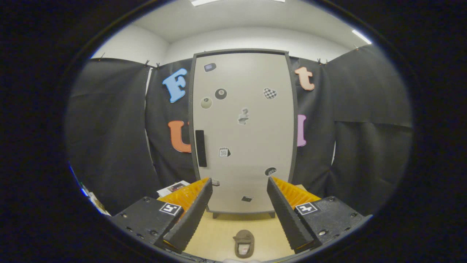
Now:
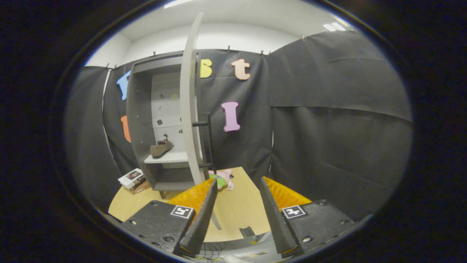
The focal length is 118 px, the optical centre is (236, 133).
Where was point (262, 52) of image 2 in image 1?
[319, 60]
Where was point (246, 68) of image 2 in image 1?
[309, 77]
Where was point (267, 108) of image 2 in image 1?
[330, 122]
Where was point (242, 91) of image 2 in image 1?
[308, 103]
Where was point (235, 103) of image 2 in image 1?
[303, 117]
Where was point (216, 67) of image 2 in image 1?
hidden
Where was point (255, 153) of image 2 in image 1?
[315, 170]
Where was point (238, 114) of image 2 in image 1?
[305, 128]
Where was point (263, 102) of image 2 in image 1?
[328, 116]
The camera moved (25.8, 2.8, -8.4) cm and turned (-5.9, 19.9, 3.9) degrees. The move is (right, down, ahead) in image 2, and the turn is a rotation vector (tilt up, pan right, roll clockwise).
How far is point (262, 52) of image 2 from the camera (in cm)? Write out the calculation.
In image 1: (319, 60)
Lens distortion: too large to triangulate
Estimated depth ≈ 107.7 cm
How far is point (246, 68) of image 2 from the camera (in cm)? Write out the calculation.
In image 1: (309, 77)
Lens distortion: too large to triangulate
Estimated depth ≈ 110.1 cm
